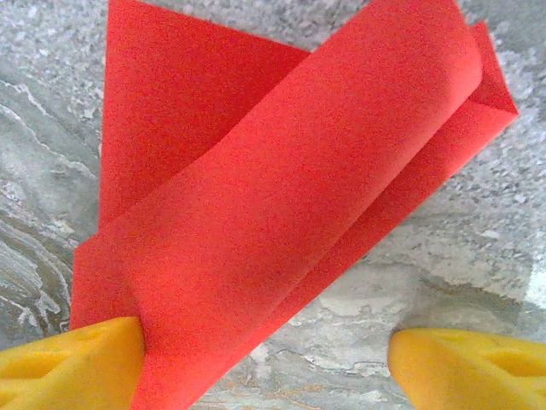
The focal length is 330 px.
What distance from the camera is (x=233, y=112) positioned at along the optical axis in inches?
2.72

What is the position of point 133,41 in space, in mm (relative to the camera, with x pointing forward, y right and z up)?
(67, -28, 33)

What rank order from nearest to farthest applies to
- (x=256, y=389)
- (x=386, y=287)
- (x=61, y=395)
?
1. (x=61, y=395)
2. (x=386, y=287)
3. (x=256, y=389)

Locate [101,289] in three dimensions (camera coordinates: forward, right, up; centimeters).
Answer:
(9.2, -4.8, -2.3)

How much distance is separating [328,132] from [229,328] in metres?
0.055

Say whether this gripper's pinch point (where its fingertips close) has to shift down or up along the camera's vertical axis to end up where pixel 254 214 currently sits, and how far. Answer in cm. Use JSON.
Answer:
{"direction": "up", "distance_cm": 3.3}

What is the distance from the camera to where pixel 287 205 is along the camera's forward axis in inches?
2.79

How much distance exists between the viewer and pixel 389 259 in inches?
3.07

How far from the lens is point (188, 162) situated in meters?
0.075

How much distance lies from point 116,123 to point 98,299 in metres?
0.050

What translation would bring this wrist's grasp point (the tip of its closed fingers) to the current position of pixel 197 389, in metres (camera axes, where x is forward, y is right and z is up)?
(0.008, -0.025, -0.021)

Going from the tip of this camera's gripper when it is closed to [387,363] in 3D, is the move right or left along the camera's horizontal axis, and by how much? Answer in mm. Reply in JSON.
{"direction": "right", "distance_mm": 30}

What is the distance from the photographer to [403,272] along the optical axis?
0.259ft

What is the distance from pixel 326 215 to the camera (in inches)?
2.76

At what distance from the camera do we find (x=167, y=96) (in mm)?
70

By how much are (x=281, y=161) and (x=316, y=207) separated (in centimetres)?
1.2

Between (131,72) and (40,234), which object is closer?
(131,72)

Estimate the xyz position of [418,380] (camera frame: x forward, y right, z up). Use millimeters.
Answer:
(78, 34, -41)

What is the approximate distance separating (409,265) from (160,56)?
7.1 centimetres

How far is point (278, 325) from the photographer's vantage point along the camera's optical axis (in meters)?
0.089

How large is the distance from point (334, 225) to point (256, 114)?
0.028 meters

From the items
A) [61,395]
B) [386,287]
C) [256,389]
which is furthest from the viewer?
[256,389]

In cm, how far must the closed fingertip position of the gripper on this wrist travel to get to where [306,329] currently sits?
0.8

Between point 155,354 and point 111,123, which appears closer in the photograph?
point 111,123

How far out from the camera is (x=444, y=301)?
0.264ft

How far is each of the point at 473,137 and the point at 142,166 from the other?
70 millimetres
